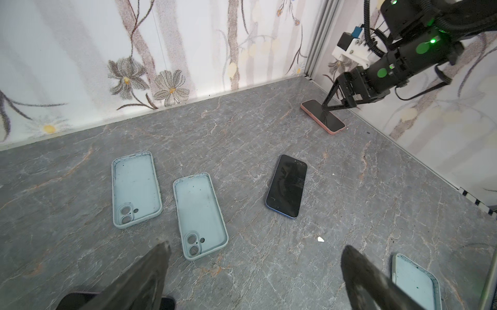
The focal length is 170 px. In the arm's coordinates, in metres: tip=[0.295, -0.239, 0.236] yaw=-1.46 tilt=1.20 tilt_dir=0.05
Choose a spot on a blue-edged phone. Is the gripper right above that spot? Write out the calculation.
Blue-edged phone: pixel (286, 186)
Spot straight below the gripper: (230, 296)
Offset right in the image ≈ 0.108 m
Offset up in the image ≈ 0.179 m
Image right, in the arm's axes = (cos(yaw), sin(yaw)) = (cos(-1.46), sin(-1.46)) = (0.111, -0.994)
Image up, in the arm's axes = (-sin(yaw), cos(yaw)) = (0.994, 0.111)
Move = offset right × image right + offset up × image up = 0.108 × (0.111, -0.994) + 0.179 × (0.994, 0.111) = (0.190, -0.087) m
New position = tip + move = (0.295, -0.239) + (0.190, -0.087) = (0.485, -0.326) m
Distance to move = √(0.190² + (-0.087)²) = 0.209 m
Lined up (within 0.02 m)? 0.209 ≥ 0.02, so no
